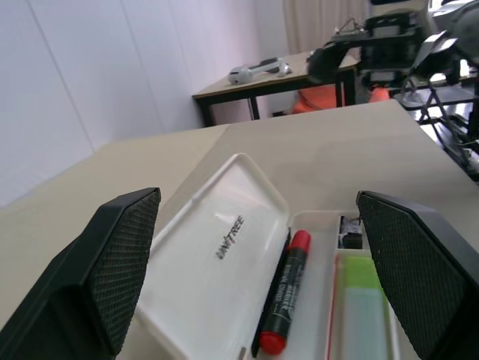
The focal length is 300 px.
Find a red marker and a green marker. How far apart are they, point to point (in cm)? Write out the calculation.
Red marker: at (273, 337), depth ≈ 19.9 cm
Green marker: at (363, 319), depth ≈ 21.0 cm
Offset in the image plane ≈ 6.6 cm
Depth offset = 21.0 - 19.9 = 1.1 cm
Total distance = √(offset in the image plane² + depth offset²) = √(6.6² + 1.1²) = 6.7 cm
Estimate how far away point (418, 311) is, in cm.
6.9
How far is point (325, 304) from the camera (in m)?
0.230
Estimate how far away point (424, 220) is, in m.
0.070
